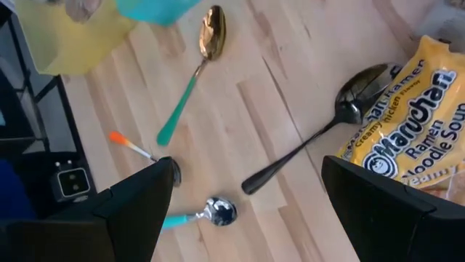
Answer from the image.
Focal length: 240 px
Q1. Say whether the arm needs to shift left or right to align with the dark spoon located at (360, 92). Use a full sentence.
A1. With the gripper as reference, the dark spoon located at (360, 92) sits to the right.

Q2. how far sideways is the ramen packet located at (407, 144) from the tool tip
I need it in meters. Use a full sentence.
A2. I need to move sideways to line up with the ramen packet located at (407, 144), and the move is 0.121m to the right.

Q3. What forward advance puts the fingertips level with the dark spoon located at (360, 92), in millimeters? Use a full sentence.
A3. Along the gripper's pointing direction, the dark spoon located at (360, 92) lies ahead of the fingertips by 120mm.

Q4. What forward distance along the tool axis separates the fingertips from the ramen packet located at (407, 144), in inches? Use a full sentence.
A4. Measured along the approach axis, the fingertips are short of the ramen packet located at (407, 144) by 2.5in.

